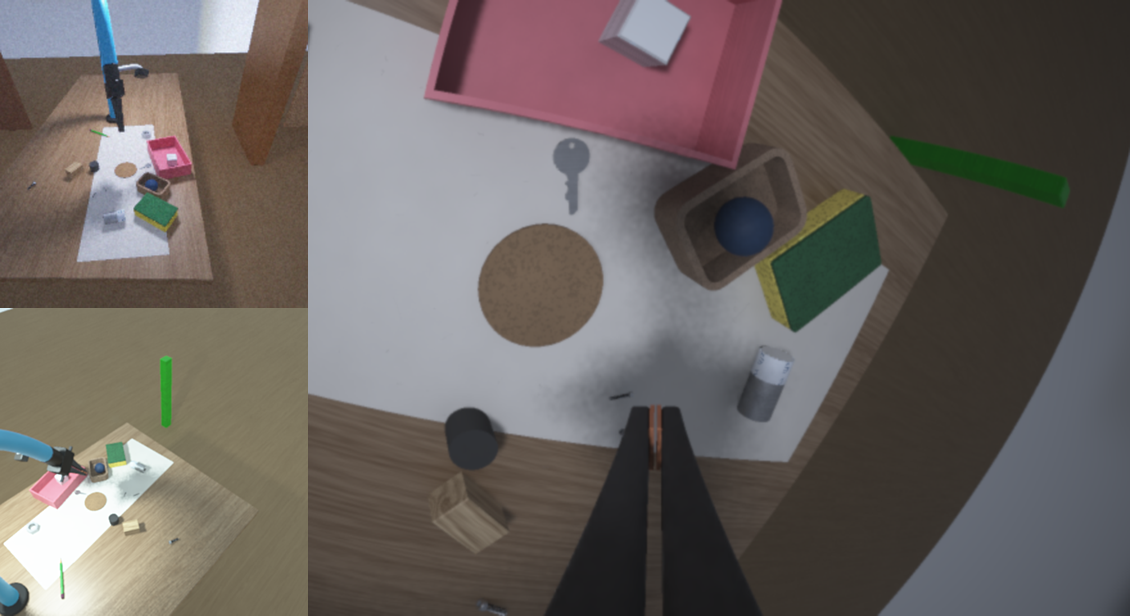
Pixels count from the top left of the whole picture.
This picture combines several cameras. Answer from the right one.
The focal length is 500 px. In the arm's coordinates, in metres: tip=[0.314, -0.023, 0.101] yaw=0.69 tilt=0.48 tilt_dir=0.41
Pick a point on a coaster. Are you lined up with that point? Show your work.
Coaster: at (541, 285)
Going straight down, the gripper lands at: (545, 282)
Offset right in the image ≈ -0.002 m
Offset up in the image ≈ -0.002 m
Image right, in the arm's axes = (cos(yaw), sin(yaw)) = (cos(0.69), sin(0.69)) = (0.771, 0.637)
Image up, in the arm's axes = (-sin(yaw), cos(yaw)) = (-0.637, 0.771)
Move = offset right × image right + offset up × image up = -0.002 × (0.771, 0.637) + (-0.002) × (-0.637, 0.771) = (0.000, -0.003) m
New position = tip + move = (0.314, -0.023) + (0.000, -0.003) = (0.314, -0.026) m
Length of the move = √(0.000² + (-0.003)²) = 0.003 m
Lined up (within 0.02 m)? 0.003 < 0.02, so yes
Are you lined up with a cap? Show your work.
Cap: at (470, 438)
Going straight down, the gripper lands at: (545, 282)
Offset right in the image ≈ -0.068 m
Offset up in the image ≈ -0.092 m
Image right, in the arm's axes = (cos(yaw), sin(yaw)) = (cos(0.69), sin(0.69)) = (0.771, 0.637)
Image up, in the arm's axes = (-sin(yaw), cos(yaw)) = (-0.637, 0.771)
Move = offset right × image right + offset up × image up = -0.068 × (0.771, 0.637) + (-0.092) × (-0.637, 0.771) = (0.006, -0.114) m
New position = tip + move = (0.314, -0.023) + (0.006, -0.114) = (0.320, -0.137) m
Length of the move = √(0.006² + (-0.114)²) = 0.114 m
Lined up (within 0.02 m)? 0.114 ≥ 0.02, so no
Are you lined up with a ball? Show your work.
Ball: at (744, 227)
Going straight down, the gripper lands at: (545, 282)
Offset right in the image ≈ 0.128 m
Offset up in the image ≈ 0.032 m
Image right, in the arm's axes = (cos(yaw), sin(yaw)) = (cos(0.69), sin(0.69)) = (0.771, 0.637)
Image up, in the arm's axes = (-sin(yaw), cos(yaw)) = (-0.637, 0.771)
Move = offset right × image right + offset up × image up = 0.128 × (0.771, 0.637) + 0.032 × (-0.637, 0.771) = (0.078, 0.106) m
New position = tip + move = (0.314, -0.023) + (0.078, 0.106) = (0.392, 0.083) m
Length of the move = √(0.078² + 0.106²) = 0.132 m
Lined up (within 0.02 m)? 0.132 ≥ 0.02, so no
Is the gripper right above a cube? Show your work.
Cube: at (645, 31)
Going straight down, the gripper lands at: (545, 282)
Offset right in the image ≈ 0.055 m
Offset up in the image ≈ 0.154 m
Image right, in the arm's axes = (cos(yaw), sin(yaw)) = (cos(0.69), sin(0.69)) = (0.771, 0.637)
Image up, in the arm's axes = (-sin(yaw), cos(yaw)) = (-0.637, 0.771)
Move = offset right × image right + offset up × image up = 0.055 × (0.771, 0.637) + 0.154 × (-0.637, 0.771) = (-0.056, 0.154) m
New position = tip + move = (0.314, -0.023) + (-0.056, 0.154) = (0.258, 0.131) m
Length of the move = √((-0.056)² + 0.154²) = 0.164 m
Lined up (within 0.02 m)? 0.164 ≥ 0.02, so no
